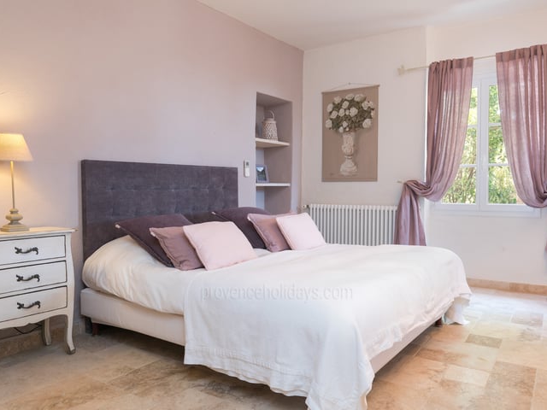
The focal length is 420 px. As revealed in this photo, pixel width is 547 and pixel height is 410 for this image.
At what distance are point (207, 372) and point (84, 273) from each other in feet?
3.81

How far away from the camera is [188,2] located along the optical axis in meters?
3.71

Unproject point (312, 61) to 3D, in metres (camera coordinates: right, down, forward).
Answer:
(0.47, -1.75, 5.16)

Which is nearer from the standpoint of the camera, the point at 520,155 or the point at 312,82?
the point at 520,155

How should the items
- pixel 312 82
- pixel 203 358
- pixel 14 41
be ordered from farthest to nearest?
pixel 312 82 → pixel 14 41 → pixel 203 358

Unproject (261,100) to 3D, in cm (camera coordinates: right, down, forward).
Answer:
(-13, -121, 490)

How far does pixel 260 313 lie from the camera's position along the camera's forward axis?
1.92 m

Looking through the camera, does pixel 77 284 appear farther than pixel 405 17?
No

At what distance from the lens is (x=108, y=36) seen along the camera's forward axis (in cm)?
311

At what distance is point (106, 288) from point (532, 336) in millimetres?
2827

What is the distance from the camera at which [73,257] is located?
2.93 meters

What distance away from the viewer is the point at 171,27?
3562 millimetres

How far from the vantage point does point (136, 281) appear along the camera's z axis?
251 centimetres

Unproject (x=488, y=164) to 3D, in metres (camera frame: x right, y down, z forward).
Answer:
(2.18, -0.41, 4.28)

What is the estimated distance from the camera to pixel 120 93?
126 inches

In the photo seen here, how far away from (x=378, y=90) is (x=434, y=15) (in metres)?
0.92

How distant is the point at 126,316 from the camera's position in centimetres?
261

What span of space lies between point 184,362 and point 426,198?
3.11m

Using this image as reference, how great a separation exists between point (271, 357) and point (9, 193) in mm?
1925

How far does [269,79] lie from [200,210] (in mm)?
1833

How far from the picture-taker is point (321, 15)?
4102 millimetres

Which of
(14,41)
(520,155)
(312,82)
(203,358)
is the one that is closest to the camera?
(203,358)

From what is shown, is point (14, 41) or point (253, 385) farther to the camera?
point (14, 41)
